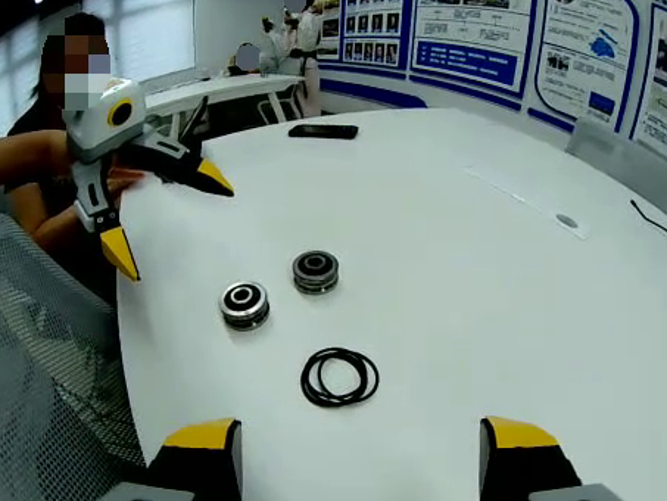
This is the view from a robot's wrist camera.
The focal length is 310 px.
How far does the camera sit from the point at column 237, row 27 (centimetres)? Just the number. 322.9
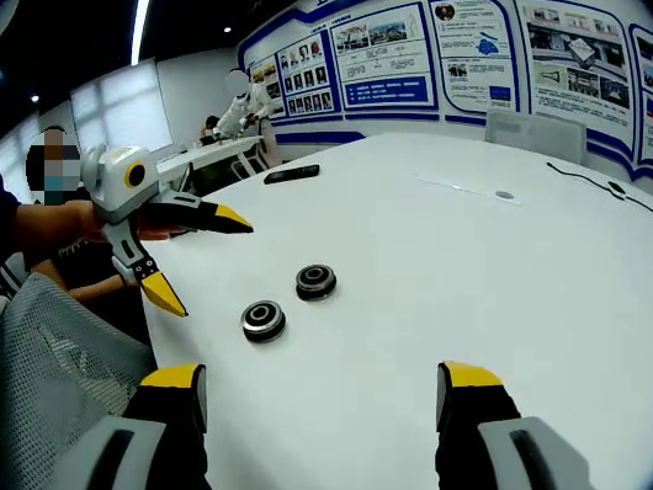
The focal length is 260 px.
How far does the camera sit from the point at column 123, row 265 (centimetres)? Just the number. 19.1
